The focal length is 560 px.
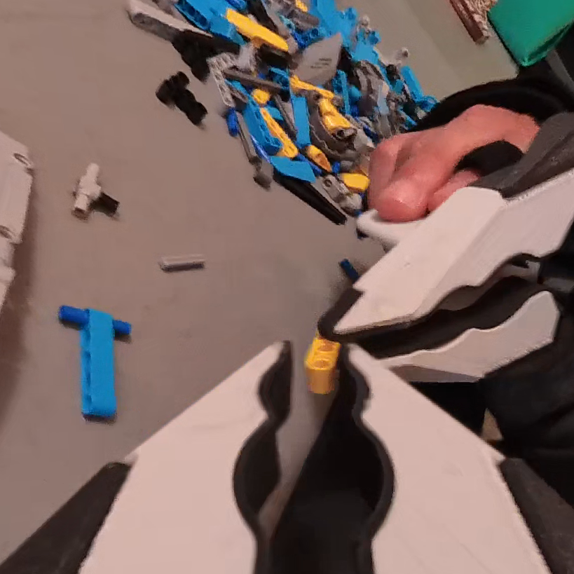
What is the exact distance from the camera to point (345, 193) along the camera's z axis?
38.8cm

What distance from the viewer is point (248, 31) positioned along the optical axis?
373 millimetres

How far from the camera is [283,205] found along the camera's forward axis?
13.27 inches

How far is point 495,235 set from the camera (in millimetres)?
169

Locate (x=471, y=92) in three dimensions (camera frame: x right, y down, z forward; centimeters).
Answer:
(8.9, -8.7, 28.9)

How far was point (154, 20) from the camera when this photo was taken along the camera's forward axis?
1.084 feet

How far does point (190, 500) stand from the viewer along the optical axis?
0.271ft

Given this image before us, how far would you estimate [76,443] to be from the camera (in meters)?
0.174

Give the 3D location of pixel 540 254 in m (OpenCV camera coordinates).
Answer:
(0.084, -0.008, 0.187)

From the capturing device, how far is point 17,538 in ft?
0.484

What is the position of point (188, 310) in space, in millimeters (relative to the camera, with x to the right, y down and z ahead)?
(-40, 13, 240)

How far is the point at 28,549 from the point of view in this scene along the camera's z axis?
0.246ft
